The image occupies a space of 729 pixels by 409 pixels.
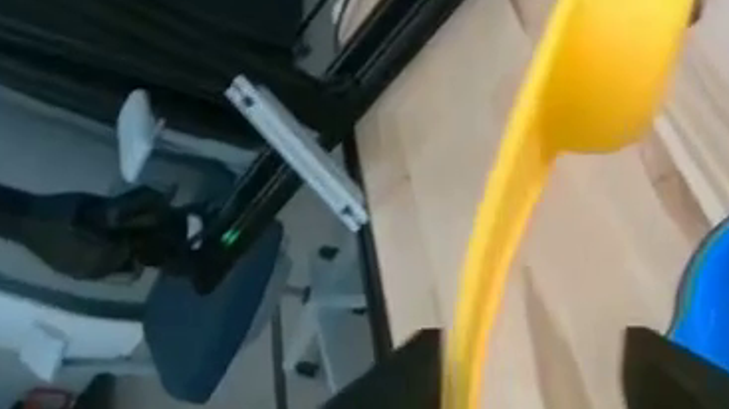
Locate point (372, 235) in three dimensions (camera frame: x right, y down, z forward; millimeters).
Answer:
(8, 25, 511)

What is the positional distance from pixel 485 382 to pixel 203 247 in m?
0.432

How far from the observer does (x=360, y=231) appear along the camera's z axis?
20.71 inches

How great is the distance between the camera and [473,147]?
0.440 metres

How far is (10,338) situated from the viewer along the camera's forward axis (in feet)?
12.003

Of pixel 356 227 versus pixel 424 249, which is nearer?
pixel 424 249

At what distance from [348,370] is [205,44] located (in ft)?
4.940

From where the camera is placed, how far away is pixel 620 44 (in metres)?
0.119

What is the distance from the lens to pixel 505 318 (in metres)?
0.363

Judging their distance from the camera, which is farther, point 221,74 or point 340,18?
point 340,18

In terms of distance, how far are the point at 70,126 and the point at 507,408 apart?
1.625 meters

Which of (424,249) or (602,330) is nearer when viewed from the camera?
(602,330)

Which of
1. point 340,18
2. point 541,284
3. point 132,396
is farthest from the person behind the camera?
point 132,396

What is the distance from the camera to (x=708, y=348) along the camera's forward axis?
0.192m

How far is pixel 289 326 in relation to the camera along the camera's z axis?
2283 mm

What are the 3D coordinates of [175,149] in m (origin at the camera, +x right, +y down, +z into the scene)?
(-0.422, -0.121, 1.589)

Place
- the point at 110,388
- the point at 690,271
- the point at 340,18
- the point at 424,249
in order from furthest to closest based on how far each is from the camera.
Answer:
the point at 110,388
the point at 340,18
the point at 424,249
the point at 690,271

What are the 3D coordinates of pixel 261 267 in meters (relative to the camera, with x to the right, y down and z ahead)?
(-0.231, 0.148, 1.553)

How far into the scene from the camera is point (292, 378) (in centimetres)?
217.9

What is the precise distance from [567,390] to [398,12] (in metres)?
0.356

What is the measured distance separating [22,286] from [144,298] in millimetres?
290

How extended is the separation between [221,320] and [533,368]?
127.4 centimetres

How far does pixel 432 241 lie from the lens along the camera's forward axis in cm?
44.5
